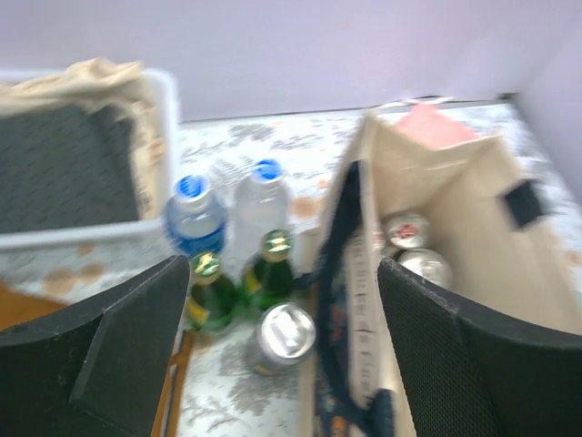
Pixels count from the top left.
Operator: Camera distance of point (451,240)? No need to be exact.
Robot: Roughly 40 cm
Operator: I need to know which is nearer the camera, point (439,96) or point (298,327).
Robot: Point (298,327)
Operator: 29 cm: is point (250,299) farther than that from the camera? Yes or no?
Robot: Yes
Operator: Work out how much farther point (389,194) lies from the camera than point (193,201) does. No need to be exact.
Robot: Roughly 7 cm
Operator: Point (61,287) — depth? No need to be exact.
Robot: Roughly 46 cm
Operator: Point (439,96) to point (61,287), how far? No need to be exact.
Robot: Roughly 77 cm
